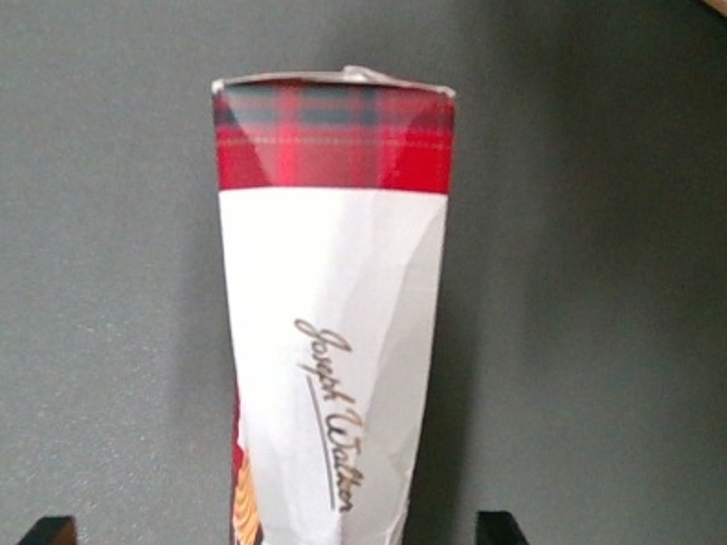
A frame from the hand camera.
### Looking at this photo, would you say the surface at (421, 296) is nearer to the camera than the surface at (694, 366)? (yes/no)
Yes.

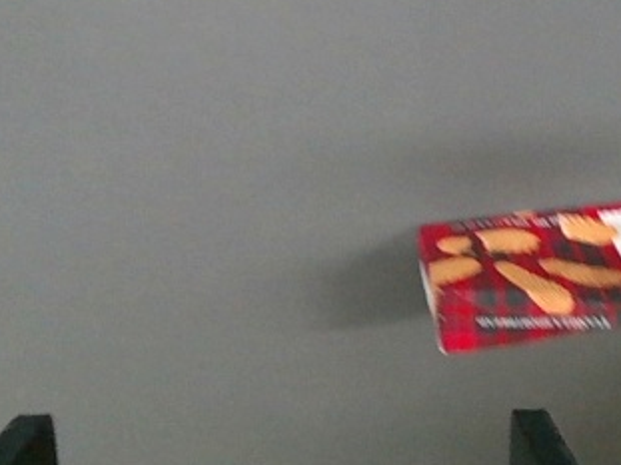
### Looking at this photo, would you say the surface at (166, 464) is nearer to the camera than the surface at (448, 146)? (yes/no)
No.

